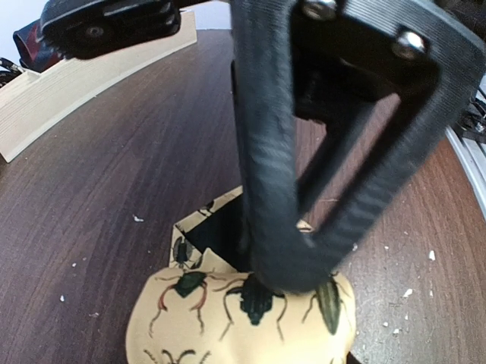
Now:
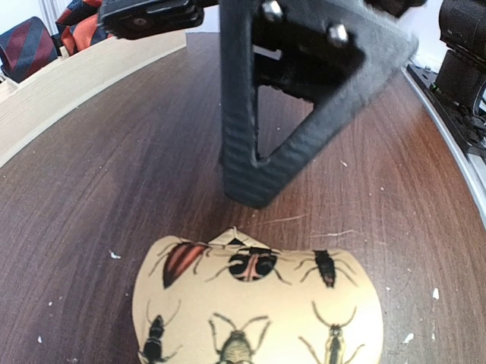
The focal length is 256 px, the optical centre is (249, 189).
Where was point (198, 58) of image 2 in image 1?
[209, 52]
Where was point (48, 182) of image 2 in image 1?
[71, 160]
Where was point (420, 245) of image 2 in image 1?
[415, 212]
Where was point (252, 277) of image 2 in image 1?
moved
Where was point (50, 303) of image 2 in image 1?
[74, 264]
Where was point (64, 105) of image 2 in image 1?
[84, 94]
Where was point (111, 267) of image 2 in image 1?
[134, 229]
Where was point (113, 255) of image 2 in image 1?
[136, 219]
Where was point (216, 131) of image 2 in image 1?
[228, 114]
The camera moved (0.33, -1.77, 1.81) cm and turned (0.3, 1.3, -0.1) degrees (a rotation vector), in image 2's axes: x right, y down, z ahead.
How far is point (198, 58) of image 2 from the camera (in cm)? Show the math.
In image 1: (209, 52)
Lens distortion: too large to triangulate
Depth by eye ~ 29.3 cm
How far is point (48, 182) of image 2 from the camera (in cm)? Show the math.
In image 1: (71, 160)
Lens distortion: too large to triangulate
Depth by eye ~ 15.6 cm
